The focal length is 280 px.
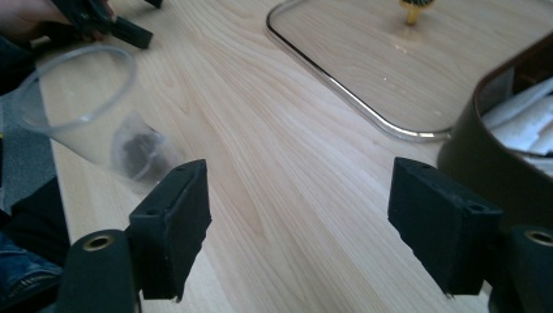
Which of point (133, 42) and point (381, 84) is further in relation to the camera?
point (133, 42)

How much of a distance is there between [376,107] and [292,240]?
0.135m

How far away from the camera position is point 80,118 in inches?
5.65

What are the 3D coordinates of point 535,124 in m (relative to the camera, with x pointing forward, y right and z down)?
(0.171, 0.158, -0.020)

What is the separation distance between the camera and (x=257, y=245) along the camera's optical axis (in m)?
0.190

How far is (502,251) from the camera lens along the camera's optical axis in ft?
0.214

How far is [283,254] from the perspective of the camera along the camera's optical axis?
0.605 ft

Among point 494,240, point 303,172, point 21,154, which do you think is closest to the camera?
point 494,240

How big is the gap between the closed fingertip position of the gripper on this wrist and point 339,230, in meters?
0.093

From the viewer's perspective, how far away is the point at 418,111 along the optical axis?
0.770ft

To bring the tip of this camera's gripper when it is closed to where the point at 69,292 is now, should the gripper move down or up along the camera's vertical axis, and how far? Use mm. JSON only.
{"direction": "down", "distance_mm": 16}

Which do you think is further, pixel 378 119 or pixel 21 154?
pixel 21 154

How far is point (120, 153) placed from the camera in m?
0.176

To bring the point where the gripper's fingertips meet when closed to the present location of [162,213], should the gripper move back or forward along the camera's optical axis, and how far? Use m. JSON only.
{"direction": "back", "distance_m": 0.045}

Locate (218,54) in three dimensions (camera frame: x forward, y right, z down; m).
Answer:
(0.316, -0.064, -0.116)

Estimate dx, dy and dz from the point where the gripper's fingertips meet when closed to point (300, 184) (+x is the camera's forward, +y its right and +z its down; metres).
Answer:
(0.099, 0.010, 0.012)

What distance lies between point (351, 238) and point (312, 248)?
26 millimetres

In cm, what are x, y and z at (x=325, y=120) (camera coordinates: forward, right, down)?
(24.2, 4.3, -3.1)

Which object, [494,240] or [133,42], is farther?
[133,42]

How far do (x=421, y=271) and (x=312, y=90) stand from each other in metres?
0.171

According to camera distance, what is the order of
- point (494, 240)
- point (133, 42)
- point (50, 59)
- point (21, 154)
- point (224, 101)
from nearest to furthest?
point (494, 240)
point (224, 101)
point (133, 42)
point (50, 59)
point (21, 154)

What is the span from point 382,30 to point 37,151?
4.594ft

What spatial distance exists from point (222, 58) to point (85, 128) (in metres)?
0.194

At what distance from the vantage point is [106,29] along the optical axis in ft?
0.999

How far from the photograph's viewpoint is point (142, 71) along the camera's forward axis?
31.7cm

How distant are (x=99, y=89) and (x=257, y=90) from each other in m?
0.132

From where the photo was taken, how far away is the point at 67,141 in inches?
6.00
